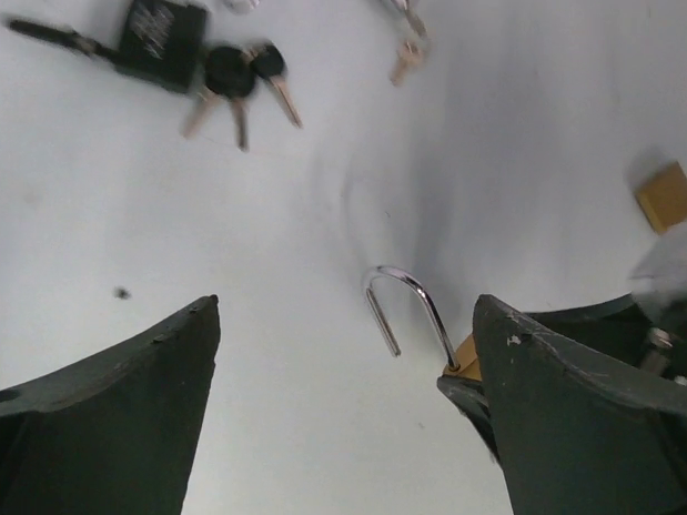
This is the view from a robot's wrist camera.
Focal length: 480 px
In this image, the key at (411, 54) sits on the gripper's right.
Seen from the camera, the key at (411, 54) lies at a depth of 38.5 centimetres.
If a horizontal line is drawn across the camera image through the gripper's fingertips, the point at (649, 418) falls below it.
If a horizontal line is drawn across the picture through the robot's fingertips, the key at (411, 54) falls above it.
